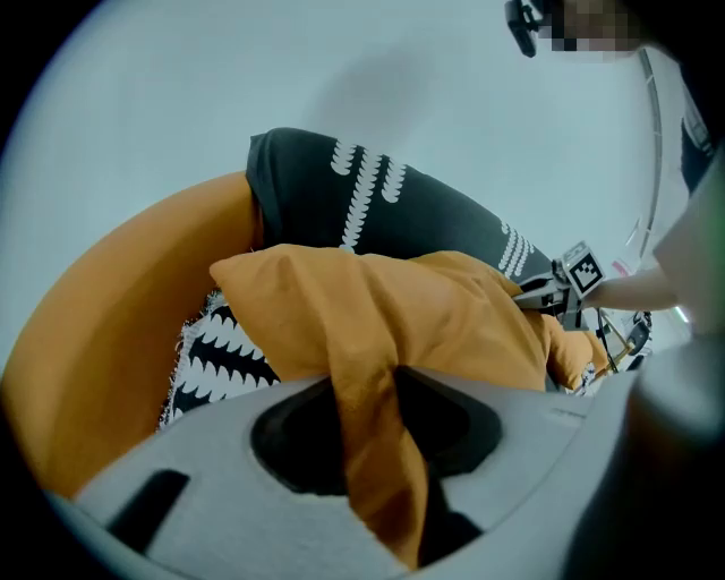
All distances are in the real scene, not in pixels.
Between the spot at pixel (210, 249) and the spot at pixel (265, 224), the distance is 15.2 cm.
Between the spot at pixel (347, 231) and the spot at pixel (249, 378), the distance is 35.2 cm.
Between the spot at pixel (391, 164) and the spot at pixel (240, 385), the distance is 49.8 cm.
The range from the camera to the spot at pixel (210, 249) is 19.9 cm.
